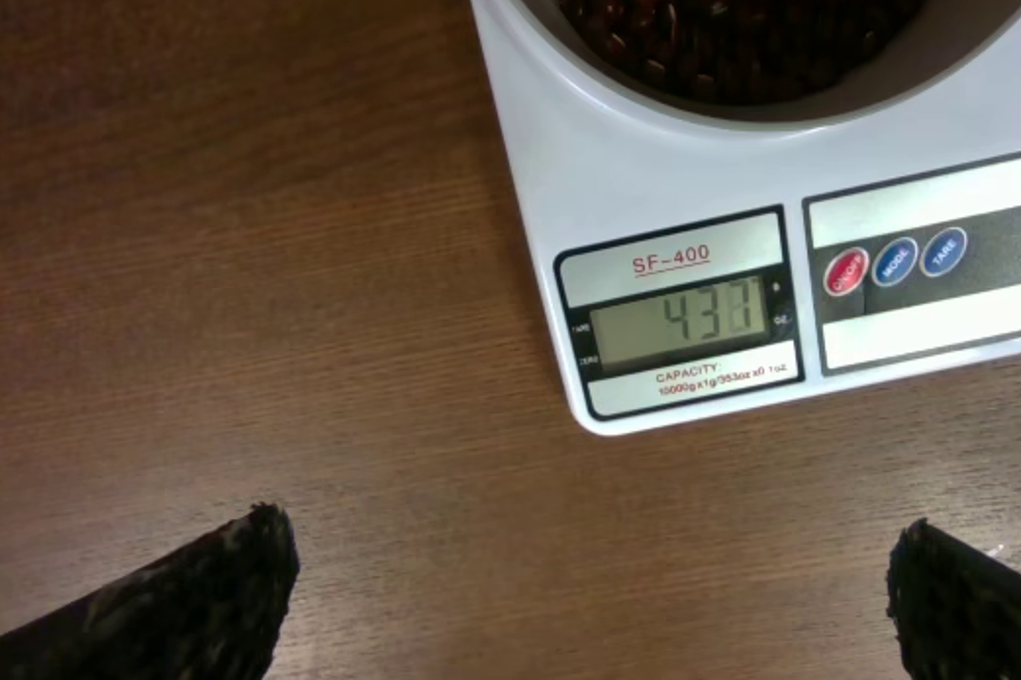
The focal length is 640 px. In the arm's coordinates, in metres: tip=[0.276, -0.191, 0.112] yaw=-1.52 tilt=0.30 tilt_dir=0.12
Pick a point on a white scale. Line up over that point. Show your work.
White scale: pixel (775, 267)
Spot straight below the gripper: (609, 386)
Error right in the picture ≈ 0.049 m
Error up in the picture ≈ 0.038 m
Picture right, in the arm's axes = (cos(yaw), sin(yaw)) = (cos(-1.52), sin(-1.52)) = (0.051, -0.999)
Picture up, in the arm's axes = (-sin(yaw), cos(yaw)) = (0.999, 0.051)
Move = error right * picture right + error up * picture up = 0.049 * (0.051, -0.999) + 0.038 * (0.999, 0.051) = (0.040, -0.047) m
Goal = tip + move = (0.276, -0.191) + (0.040, -0.047) = (0.316, -0.238) m
Length of the move = sqrt(0.040^2 + (-0.047)^2) = 0.062 m
Lined up before moving (within 0.02 m)? 0.062 >= 0.02, so no
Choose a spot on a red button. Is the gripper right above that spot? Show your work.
Red button: pixel (849, 267)
Spot straight below the gripper: (609, 386)
Error right in the picture ≈ 0.071 m
Error up in the picture ≈ 0.037 m
Picture right, in the arm's axes = (cos(yaw), sin(yaw)) = (cos(-1.52), sin(-1.52)) = (0.051, -0.999)
Picture up, in the arm's axes = (-sin(yaw), cos(yaw)) = (0.999, 0.051)
Move = error right * picture right + error up * picture up = 0.071 * (0.051, -0.999) + 0.037 * (0.999, 0.051) = (0.041, -0.069) m
Goal = tip + move = (0.276, -0.191) + (0.041, -0.069) = (0.317, -0.260) m
Length of the move = sqrt(0.041^2 + (-0.069)^2) = 0.080 m
Lined up (within 0.02 m)? 0.080 >= 0.02, so no
